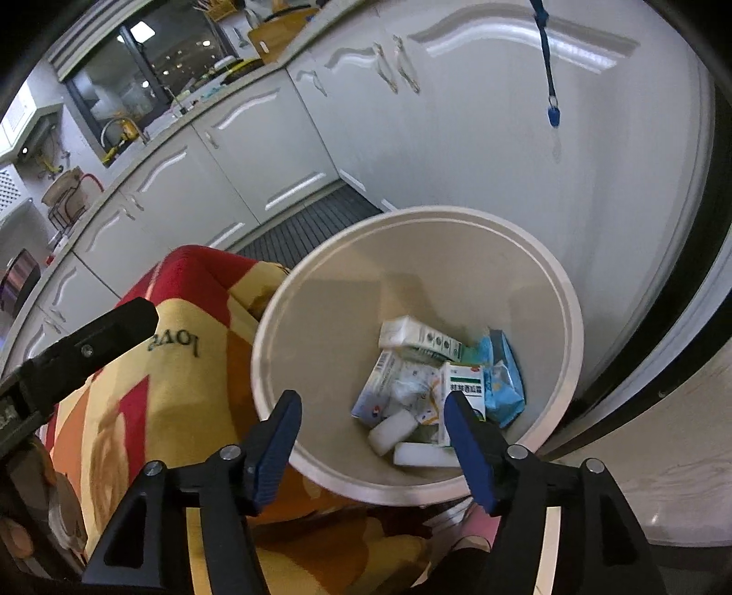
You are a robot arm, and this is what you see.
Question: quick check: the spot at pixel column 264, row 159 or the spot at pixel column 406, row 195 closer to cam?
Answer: spot at pixel column 406, row 195

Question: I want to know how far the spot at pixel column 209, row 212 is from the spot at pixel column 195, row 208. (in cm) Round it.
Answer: 8

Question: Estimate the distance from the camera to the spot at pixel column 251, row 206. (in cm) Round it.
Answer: 121

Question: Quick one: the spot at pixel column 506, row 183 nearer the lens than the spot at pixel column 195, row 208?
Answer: yep

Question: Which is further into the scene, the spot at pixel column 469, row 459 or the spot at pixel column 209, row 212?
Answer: spot at pixel column 209, row 212

